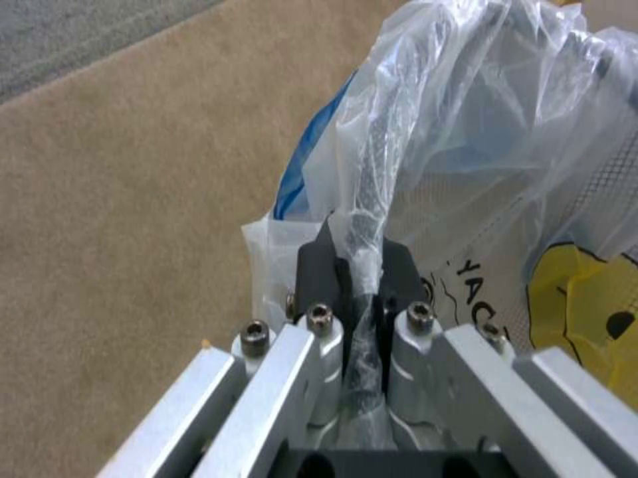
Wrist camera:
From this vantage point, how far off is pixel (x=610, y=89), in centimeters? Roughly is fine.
Somewhere near 17 centimeters.
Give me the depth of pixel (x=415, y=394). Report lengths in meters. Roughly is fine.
Approximately 0.10 meters.
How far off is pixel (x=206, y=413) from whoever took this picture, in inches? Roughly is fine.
3 inches, roughly.
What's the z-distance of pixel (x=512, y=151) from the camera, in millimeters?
193 millimeters, roughly.
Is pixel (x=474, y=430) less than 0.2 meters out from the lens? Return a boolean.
true
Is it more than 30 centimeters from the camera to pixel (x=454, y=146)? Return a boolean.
false
